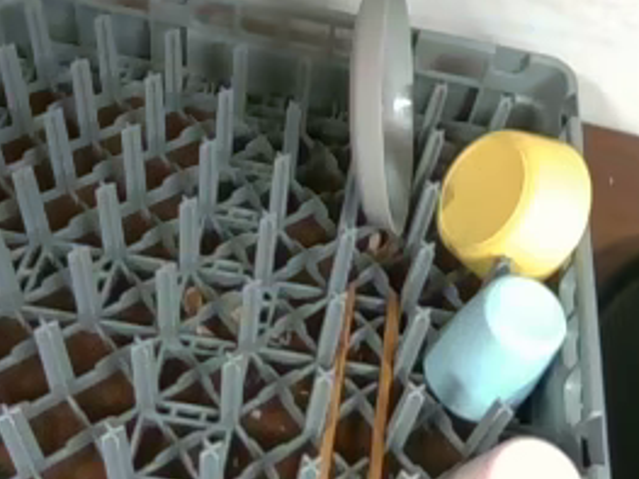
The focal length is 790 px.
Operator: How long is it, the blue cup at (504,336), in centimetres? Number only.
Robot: 10.2
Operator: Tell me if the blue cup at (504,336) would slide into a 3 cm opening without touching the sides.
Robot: no
